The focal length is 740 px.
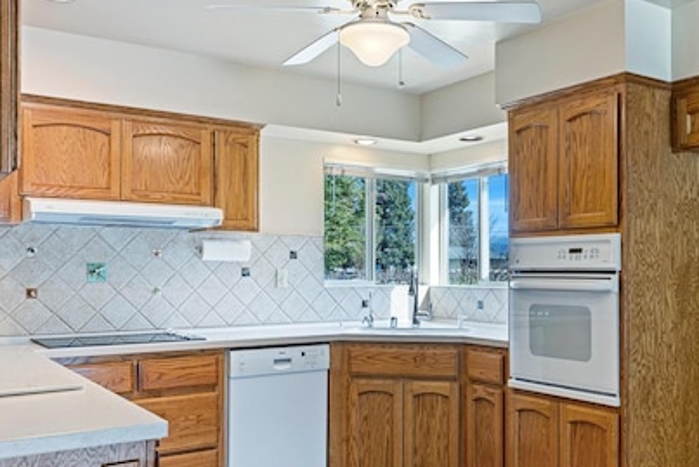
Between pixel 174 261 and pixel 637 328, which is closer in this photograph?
pixel 637 328

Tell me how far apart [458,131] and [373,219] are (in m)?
0.92

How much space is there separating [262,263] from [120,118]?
1.16 meters

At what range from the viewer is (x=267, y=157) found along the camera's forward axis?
4570 millimetres

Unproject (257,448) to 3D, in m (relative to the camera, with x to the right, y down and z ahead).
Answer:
(-0.47, 1.10, 3.75)

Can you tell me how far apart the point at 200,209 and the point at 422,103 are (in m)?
1.69

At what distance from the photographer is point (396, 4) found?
283cm

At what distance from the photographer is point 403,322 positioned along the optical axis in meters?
4.75

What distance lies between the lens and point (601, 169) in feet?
10.3

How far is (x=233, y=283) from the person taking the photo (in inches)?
171

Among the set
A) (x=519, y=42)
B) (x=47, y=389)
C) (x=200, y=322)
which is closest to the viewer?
(x=47, y=389)

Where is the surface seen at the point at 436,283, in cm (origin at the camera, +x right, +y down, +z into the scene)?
(59, 35, 503)

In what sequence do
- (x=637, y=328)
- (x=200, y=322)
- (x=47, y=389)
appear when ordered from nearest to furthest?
(x=47, y=389) < (x=637, y=328) < (x=200, y=322)

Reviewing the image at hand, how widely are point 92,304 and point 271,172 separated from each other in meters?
1.30

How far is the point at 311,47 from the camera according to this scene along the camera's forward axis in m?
2.88

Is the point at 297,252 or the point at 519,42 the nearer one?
the point at 519,42

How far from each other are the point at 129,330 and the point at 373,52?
7.21 feet

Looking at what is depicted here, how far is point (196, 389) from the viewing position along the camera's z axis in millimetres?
3628

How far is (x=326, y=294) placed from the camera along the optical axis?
15.4 ft

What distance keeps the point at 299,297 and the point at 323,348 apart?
0.68 metres

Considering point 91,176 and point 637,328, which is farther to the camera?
point 91,176

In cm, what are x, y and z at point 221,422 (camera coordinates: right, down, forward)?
(-64, 94, 368)

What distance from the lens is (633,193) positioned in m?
3.05
